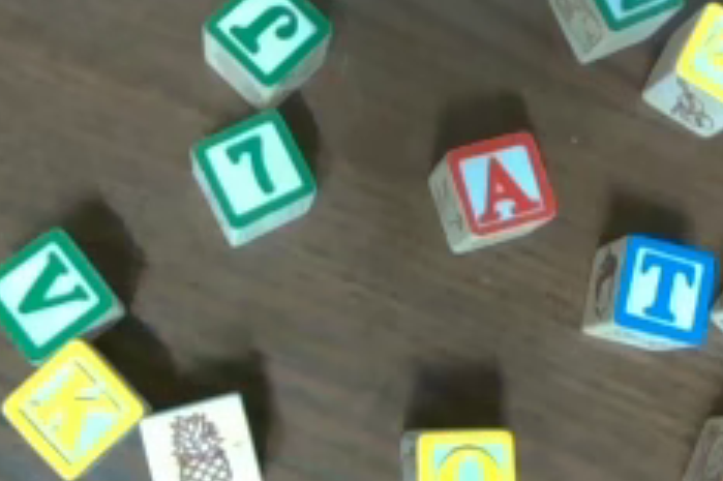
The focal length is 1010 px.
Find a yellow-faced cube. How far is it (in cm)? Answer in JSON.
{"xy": [76, 411], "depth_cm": 29.2}
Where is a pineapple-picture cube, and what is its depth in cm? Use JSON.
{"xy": [200, 445], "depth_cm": 29.4}
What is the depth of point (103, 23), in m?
0.343
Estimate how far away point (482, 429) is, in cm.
33.7
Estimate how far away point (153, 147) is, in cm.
33.8
